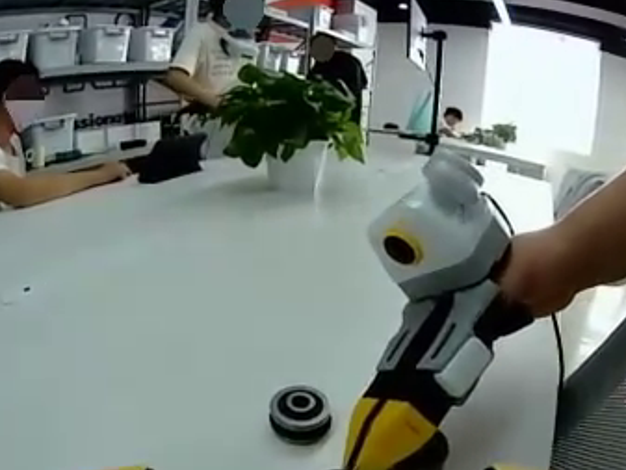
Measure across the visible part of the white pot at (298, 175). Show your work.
True size ≈ 12.8 cm
Edge pixels: (268, 159), (321, 170)
Size in the image = sqrt((321 - 268)^2 + (170 - 159)^2) = 54 px
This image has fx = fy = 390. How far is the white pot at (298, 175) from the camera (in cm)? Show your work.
Distance = focal length * true size / size in the image = 390 * 12.8 / 54 = 92.4 cm
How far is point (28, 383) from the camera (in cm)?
26.3
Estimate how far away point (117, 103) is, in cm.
234.1
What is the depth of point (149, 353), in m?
0.325
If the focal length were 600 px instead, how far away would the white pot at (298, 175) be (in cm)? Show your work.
Distance = focal length * true size / size in the image = 600 * 12.8 / 54 = 142.2 cm
